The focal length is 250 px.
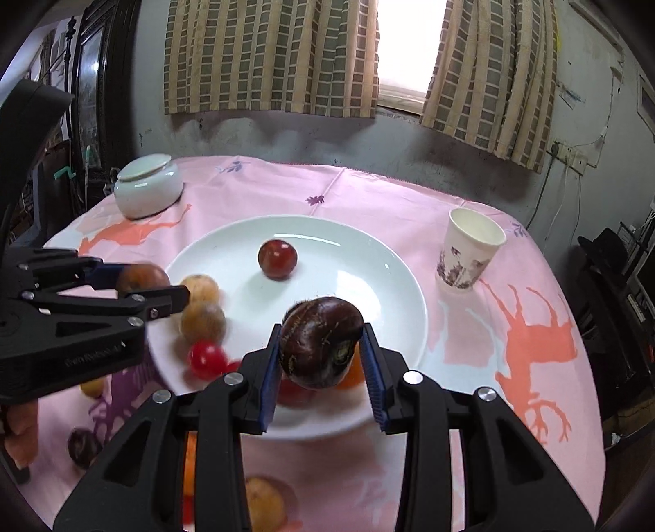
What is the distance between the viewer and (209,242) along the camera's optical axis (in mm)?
269

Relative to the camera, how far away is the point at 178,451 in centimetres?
4.9

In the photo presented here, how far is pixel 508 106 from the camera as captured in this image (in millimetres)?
463

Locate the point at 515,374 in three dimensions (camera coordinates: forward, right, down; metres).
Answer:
(0.179, 0.188, 0.106)

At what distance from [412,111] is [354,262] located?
0.739 metres

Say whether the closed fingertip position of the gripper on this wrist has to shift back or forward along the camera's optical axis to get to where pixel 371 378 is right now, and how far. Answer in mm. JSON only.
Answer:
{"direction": "back", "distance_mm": 43}

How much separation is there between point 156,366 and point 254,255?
0.545ft

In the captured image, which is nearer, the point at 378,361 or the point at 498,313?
the point at 378,361

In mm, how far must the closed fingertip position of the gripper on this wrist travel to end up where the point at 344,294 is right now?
129

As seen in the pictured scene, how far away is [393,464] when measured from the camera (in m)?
0.137

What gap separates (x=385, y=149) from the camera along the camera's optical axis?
83.6cm

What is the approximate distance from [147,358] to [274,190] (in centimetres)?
33.1

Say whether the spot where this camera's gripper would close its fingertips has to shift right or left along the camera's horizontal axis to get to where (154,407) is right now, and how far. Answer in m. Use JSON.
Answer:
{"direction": "left", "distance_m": 0.051}

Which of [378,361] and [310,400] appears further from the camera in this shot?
[310,400]

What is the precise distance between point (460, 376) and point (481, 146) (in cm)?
70.2

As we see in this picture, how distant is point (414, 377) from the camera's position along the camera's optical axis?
72 mm

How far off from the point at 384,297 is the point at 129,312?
221 millimetres

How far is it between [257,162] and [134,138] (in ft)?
3.979

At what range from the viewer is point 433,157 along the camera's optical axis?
798mm

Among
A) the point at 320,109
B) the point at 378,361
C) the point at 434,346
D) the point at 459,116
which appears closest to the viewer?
the point at 378,361

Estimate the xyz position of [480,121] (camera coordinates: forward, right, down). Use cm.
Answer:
(54.3, 45.9, -43.0)

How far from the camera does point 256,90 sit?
0.682 meters

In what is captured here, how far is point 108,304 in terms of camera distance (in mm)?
80

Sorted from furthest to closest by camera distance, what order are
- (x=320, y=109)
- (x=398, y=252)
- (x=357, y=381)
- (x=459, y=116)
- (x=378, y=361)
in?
(x=320, y=109)
(x=459, y=116)
(x=398, y=252)
(x=357, y=381)
(x=378, y=361)

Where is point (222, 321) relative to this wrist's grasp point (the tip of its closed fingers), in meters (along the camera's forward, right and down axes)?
(0.060, -0.084, 0.007)

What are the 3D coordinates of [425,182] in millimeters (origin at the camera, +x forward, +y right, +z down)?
(870, 388, -325)

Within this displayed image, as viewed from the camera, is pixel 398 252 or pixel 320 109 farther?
pixel 320 109
